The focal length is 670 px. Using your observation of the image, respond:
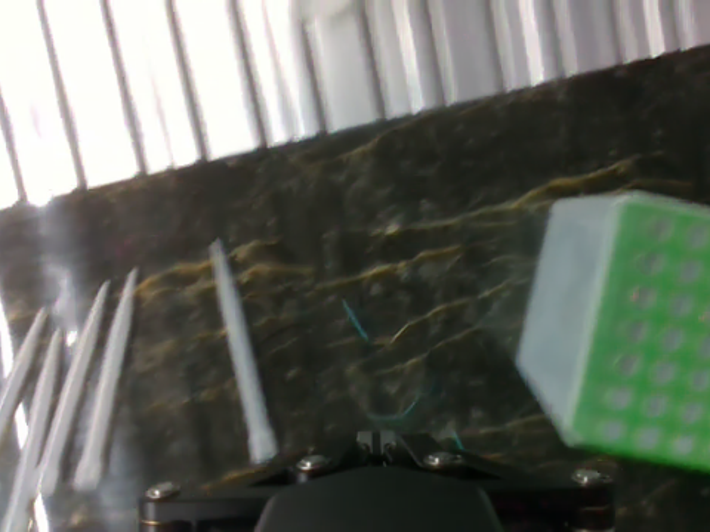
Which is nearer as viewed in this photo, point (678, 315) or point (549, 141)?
point (678, 315)

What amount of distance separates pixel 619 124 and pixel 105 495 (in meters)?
0.422

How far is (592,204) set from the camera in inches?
13.75

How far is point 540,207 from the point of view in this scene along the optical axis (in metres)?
0.436

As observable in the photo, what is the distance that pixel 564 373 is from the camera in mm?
338

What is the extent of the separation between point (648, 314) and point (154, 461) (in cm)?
33.1

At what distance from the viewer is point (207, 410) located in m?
0.456

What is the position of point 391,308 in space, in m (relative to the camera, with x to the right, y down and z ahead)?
(0.024, 0.028, 0.446)

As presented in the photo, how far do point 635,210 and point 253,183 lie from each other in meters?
0.239

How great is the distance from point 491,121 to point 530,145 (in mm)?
30

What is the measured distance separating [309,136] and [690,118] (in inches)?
9.78

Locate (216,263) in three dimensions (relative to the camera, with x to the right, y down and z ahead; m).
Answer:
(-0.091, -0.002, 0.444)

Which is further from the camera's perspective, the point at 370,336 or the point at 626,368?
the point at 370,336

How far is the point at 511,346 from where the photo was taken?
0.447 m

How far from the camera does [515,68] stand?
427mm

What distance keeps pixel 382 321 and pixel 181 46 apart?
0.718 feet

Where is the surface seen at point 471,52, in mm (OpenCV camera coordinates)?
(75, -138, 427)

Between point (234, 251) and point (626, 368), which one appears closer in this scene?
point (626, 368)

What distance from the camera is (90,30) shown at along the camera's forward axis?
430 mm

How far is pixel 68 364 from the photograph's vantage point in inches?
17.81

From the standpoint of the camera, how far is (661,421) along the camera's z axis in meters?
0.313
